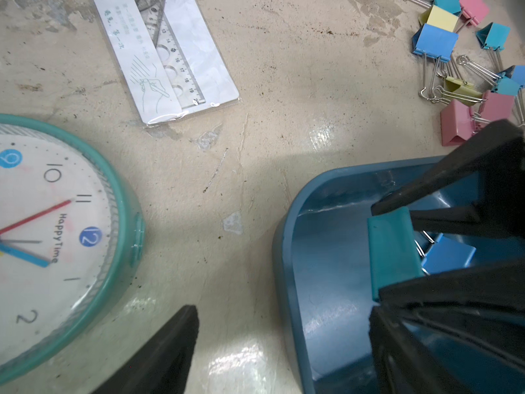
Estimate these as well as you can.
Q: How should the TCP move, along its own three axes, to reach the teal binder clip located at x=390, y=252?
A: Right by 5.7 centimeters / up by 0.3 centimeters / forward by 3.5 centimeters
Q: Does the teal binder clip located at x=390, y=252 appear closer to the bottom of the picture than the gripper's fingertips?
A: No
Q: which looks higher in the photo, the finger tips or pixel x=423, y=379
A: The finger tips
